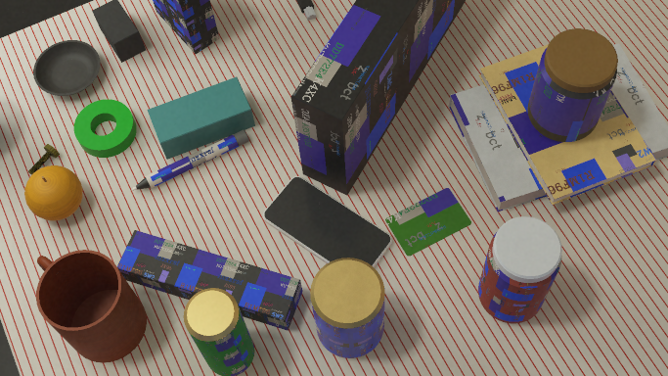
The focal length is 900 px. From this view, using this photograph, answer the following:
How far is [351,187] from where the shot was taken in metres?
1.064

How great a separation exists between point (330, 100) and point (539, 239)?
0.822 feet

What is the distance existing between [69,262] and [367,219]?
0.330 meters

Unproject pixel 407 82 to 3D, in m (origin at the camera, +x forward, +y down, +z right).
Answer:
(1.089, -0.127, 0.089)

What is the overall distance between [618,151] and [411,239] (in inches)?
10.11

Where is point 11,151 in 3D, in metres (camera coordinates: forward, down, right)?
(1.109, -0.045, -0.394)

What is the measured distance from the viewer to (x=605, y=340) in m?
0.971

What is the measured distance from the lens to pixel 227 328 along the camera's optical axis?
0.856 meters

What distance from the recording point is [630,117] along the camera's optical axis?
106.3 centimetres

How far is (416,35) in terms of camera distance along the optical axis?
3.377 feet

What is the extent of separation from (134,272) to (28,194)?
0.156 meters

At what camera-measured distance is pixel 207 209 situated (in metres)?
1.062

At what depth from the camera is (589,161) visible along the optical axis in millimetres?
1022

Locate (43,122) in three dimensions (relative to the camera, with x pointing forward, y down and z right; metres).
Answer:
(1.126, -0.081, -0.361)

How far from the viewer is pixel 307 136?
3.226ft

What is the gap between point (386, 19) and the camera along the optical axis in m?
0.963
